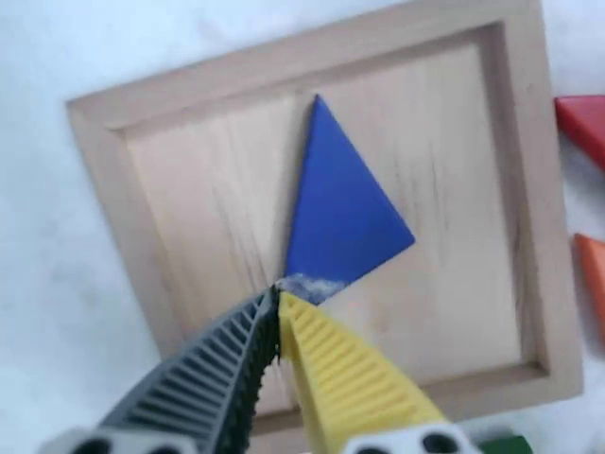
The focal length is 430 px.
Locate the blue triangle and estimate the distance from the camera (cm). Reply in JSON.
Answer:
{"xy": [346, 213], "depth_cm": 12.2}

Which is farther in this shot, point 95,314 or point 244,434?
point 95,314

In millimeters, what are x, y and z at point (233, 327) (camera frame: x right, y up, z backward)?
(-17, -25, -106)

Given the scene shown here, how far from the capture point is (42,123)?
0.395 ft

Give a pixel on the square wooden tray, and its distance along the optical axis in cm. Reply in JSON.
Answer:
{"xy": [94, 124], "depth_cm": 11.9}

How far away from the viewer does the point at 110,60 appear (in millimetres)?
116

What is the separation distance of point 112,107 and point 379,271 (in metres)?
0.089

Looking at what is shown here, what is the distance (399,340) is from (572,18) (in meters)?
0.101

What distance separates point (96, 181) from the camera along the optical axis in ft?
0.403

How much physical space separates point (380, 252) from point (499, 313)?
0.042m

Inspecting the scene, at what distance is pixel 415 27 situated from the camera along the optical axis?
0.352ft

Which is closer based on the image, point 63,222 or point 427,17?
point 427,17

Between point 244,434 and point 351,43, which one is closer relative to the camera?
point 244,434

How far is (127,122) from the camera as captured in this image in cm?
11.7

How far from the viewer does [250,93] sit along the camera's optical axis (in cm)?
11.5

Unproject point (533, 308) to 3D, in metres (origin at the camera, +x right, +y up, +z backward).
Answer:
(0.070, -0.024, -0.130)

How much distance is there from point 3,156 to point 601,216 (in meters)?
0.174

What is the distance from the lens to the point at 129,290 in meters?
0.133

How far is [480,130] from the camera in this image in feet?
0.380
